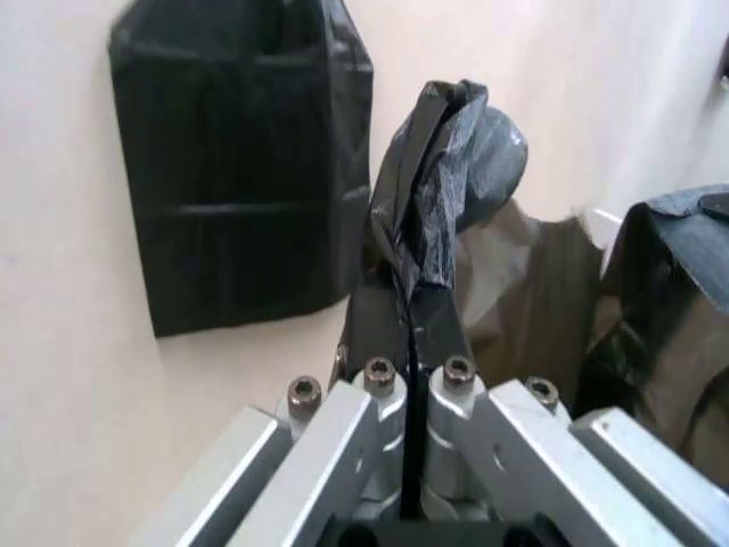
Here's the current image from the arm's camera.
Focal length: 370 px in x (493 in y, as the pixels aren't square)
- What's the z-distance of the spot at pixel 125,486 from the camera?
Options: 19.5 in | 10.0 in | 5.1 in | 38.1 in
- 19.5 in
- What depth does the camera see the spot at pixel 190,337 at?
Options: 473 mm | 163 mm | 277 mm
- 473 mm
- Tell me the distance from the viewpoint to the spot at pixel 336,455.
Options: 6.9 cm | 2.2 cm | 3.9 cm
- 6.9 cm
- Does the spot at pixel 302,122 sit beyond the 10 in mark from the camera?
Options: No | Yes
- Yes
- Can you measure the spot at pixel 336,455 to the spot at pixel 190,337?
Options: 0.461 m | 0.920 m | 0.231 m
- 0.461 m
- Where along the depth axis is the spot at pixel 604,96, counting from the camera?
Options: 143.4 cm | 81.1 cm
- 81.1 cm
